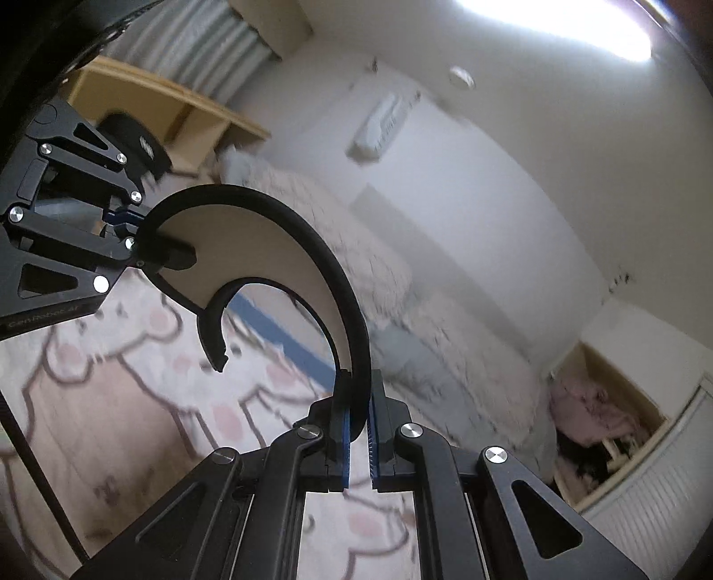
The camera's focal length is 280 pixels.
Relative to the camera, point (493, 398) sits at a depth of 86 centimetres.
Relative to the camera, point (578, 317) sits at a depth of 118 centimetres.
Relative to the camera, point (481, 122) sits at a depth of 98 centimetres.
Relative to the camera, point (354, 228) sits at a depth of 95 centimetres.
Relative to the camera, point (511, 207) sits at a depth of 110 centimetres.
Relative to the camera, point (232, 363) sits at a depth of 44 centimetres.
